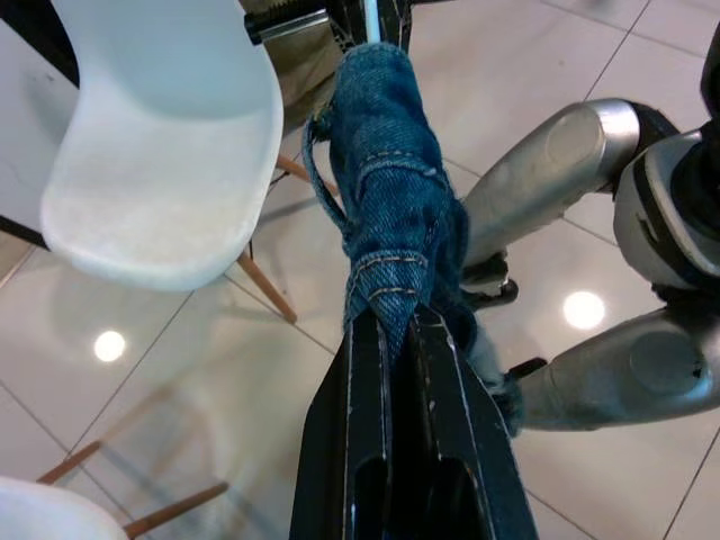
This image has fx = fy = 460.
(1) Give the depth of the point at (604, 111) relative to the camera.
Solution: Approximately 40.8 centimeters
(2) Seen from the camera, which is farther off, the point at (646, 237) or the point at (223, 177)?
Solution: The point at (223, 177)
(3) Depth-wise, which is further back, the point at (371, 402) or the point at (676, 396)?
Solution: The point at (676, 396)
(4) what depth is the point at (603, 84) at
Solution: Approximately 122.7 centimeters
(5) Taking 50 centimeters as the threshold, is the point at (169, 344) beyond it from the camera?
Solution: Yep
